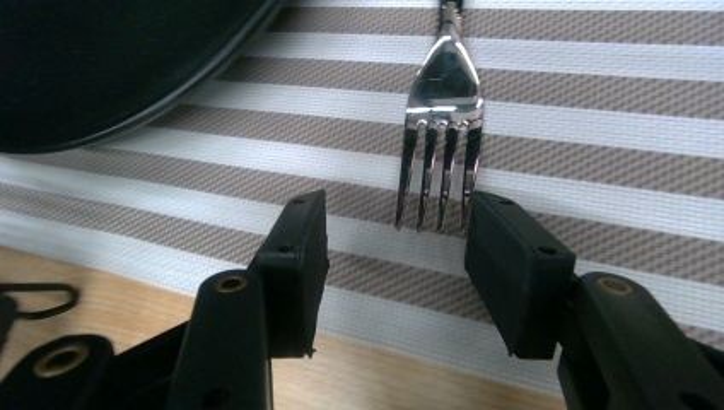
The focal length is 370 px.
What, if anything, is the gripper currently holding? It is holding nothing.
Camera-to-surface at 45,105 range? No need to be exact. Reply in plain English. Close to 6 in.
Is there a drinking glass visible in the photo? No, there is no drinking glass visible in the photo.
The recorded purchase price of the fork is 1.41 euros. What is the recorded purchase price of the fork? 1.41 euros
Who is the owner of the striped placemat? The owner of the placemat cannot be determined from the photo.
